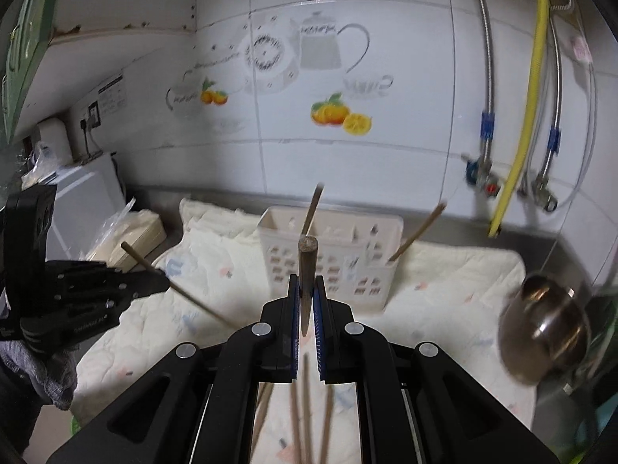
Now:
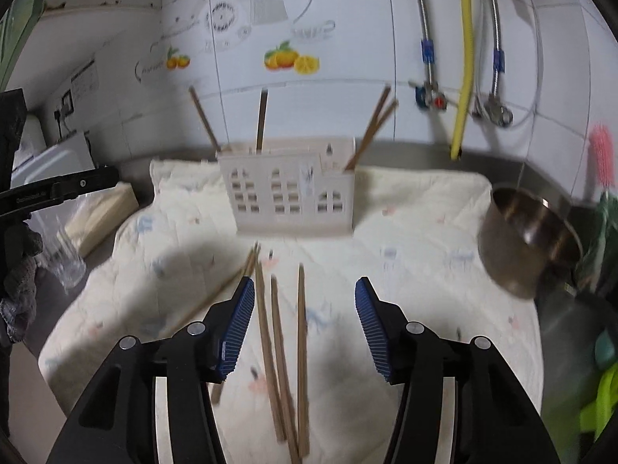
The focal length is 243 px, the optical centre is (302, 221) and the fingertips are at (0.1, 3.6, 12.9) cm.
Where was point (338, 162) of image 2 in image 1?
[382, 245]
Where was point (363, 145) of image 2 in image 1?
[411, 241]
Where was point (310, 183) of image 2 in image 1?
[352, 270]
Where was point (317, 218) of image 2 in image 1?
[353, 297]
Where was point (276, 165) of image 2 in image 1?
[321, 251]
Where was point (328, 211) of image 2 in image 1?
[365, 294]
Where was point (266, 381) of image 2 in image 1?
[293, 450]
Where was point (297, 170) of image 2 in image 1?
[342, 259]
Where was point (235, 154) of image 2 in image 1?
[278, 233]
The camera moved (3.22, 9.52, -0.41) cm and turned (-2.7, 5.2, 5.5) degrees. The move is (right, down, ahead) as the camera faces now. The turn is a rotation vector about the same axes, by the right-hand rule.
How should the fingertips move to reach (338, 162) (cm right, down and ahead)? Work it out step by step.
Match in image 1: (382, 245)
Lens distortion: small
Without the rotation = (382, 245) rotated by (2.7, -5.2, -5.5) degrees = (359, 227)
Disparity in y = 227 - 162 = 65 px
Pixels from centre = 227 - 221 = 6 px
Depth = (focal length × move down - pixels from centre × move ahead) / disparity = (243 × 9.52 - 6 × (-0.41)) / 65 = (2313.36 - (-2.46)) / 65 = 2315.82 / 65 = 35.6 cm
Right of the camera ≈ 5.4 cm
Down from the camera ≈ -8.9 cm
From the fingertips = (right, down, depth) - fingertips = (5.4, -8.9, 35.6) - (0.1, 3.6, 12.9) = (5.3, -12.5, 22.7) cm
Would closing now pinch that exact spot? no
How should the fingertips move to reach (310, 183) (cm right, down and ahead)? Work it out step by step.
Match in image 1: (352, 270)
Lens distortion: small
Without the rotation = (352, 270) rotated by (2.7, -5.2, -5.5) degrees = (333, 254)
Disparity in y = 254 - 183 = 71 px
Pixels from centre = 254 - 221 = 33 px
Depth = (focal length × move down - pixels from centre × move ahead) / disparity = (243 × 9.52 - 33 × (-0.41)) / 71 = (2313.36 - (-13.53)) / 71 = 2326.89 / 71 = 32.8 cm
Right of the camera = (x - centre x) × depth / focal length = (310 - 302) × 32.8 / 243 = 1.1 cm
Down from the camera = (y - centre y) × depth / focal length = (183 - 221) × 32.8 / 243 = -5.1 cm
From the fingertips = (right, down, depth) - fingertips = (1.1, -5.1, 32.8) - (0.1, 3.6, 12.9) = (1.0, -8.7, 19.9) cm
Would closing now pinch that exact spot? no
